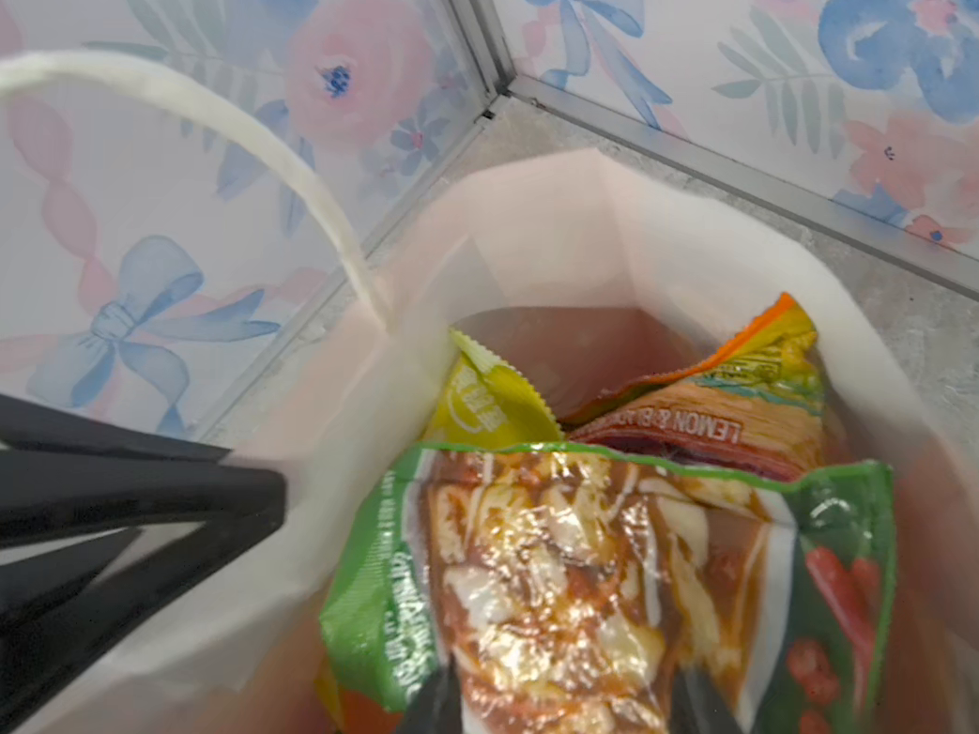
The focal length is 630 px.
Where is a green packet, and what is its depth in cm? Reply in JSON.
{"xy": [591, 570], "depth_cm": 14.0}
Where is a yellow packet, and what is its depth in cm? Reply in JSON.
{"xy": [492, 414], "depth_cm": 18.5}
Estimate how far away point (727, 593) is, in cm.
13.3
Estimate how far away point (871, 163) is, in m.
0.431
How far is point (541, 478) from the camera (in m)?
0.153
